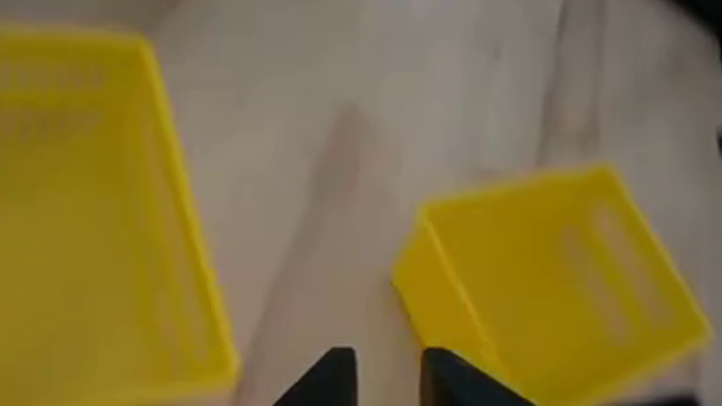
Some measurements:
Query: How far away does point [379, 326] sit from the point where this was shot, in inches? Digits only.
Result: 13.4
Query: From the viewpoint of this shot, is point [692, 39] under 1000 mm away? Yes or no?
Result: Yes.
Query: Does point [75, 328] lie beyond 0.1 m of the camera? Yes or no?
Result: Yes.
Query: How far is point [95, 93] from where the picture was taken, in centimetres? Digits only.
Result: 28.9
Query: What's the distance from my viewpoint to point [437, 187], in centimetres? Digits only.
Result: 40.7
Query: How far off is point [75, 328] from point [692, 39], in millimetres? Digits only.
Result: 670
